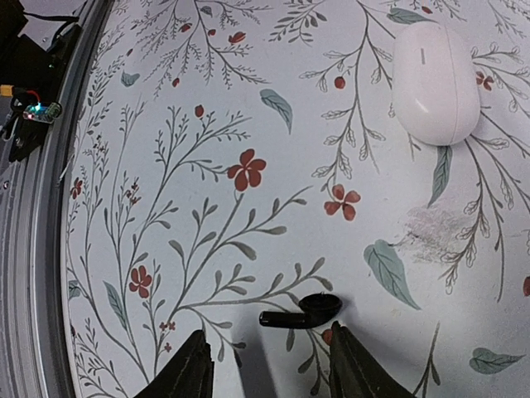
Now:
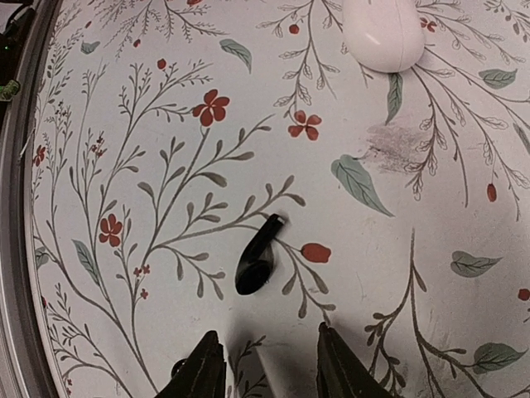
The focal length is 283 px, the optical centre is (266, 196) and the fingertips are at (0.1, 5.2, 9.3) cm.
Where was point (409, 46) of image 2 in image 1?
[463, 116]
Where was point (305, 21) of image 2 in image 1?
[352, 74]
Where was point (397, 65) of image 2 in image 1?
[448, 138]
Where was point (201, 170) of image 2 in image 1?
[232, 238]
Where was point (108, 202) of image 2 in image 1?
[139, 253]
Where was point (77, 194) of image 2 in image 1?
[110, 238]
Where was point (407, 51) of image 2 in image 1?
[461, 122]
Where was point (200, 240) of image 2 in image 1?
[225, 309]
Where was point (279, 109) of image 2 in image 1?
[317, 180]
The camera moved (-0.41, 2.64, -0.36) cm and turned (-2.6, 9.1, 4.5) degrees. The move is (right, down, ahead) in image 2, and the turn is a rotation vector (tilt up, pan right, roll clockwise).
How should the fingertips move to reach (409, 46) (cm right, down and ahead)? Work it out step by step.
Match in image 1: (463, 116)
Lens distortion: too large to triangulate
Depth ~ 10.1 cm
Right of the camera ~ 6.3 cm
Down from the camera ~ -6.6 cm
From the fingertips = (right, down, depth) - fingertips = (6.3, -6.6, 10.1) - (0.1, 5.2, 9.3) = (6.2, -11.8, 0.8) cm
Between the fingers? no
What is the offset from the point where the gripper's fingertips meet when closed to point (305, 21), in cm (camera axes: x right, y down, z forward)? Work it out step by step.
Match in image 1: (352, 74)
Lens distortion: too large to triangulate
Depth ~ 13.6 cm
Right of the camera ~ 2.2 cm
Down from the camera ~ -9.7 cm
From the fingertips = (right, down, depth) - fingertips = (2.2, -9.7, 13.6) - (0.1, 5.2, 9.3) = (2.1, -14.9, 4.3) cm
Between the fingers? no
